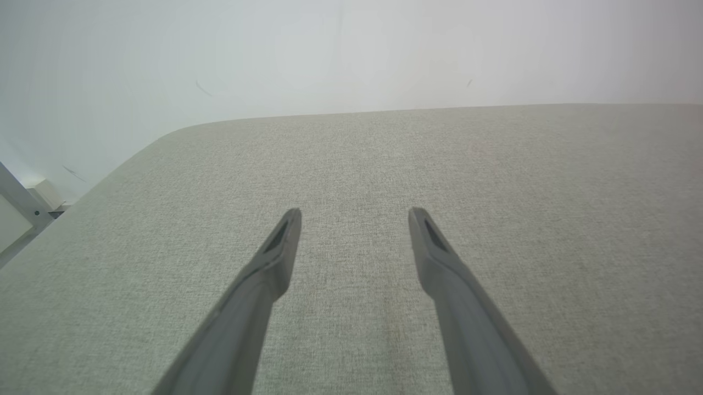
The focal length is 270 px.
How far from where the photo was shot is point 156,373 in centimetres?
15.0

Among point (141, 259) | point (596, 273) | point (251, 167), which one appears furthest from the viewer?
point (251, 167)

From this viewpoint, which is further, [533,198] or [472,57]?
[472,57]

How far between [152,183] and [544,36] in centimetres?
73.6

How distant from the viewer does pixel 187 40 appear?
0.529m

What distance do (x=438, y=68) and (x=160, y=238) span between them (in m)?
0.588

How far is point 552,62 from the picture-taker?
1.816 feet

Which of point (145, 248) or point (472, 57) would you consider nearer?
point (145, 248)

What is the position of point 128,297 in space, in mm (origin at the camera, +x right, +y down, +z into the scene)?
(-161, 64, 184)

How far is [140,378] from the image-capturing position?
148 mm

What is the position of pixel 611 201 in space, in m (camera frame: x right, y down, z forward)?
(0.225, -0.007, 0.223)

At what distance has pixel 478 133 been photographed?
32.8 centimetres

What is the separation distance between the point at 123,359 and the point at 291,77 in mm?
569

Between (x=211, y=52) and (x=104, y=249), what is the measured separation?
19.42 inches

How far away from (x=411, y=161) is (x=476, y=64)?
1.413 ft

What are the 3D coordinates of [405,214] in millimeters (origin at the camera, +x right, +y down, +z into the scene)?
(44, 5, 224)

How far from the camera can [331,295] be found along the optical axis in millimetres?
178

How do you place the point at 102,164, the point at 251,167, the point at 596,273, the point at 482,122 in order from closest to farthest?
the point at 596,273 → the point at 251,167 → the point at 482,122 → the point at 102,164

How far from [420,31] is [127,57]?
0.618 meters

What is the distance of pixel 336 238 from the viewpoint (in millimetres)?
210

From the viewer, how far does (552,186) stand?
239 millimetres

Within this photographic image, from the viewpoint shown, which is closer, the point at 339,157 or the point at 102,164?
the point at 339,157

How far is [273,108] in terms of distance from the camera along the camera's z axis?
0.616m
